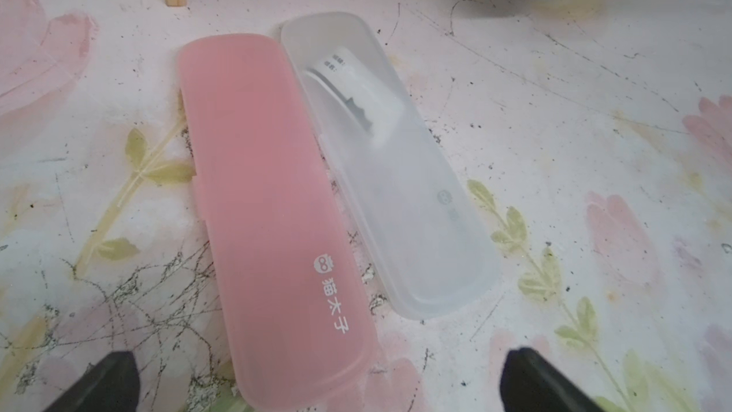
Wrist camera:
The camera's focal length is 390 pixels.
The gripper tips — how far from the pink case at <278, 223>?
12.7 cm
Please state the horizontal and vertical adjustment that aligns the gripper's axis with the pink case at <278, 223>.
2.4 cm to the left, then 4.5 cm down
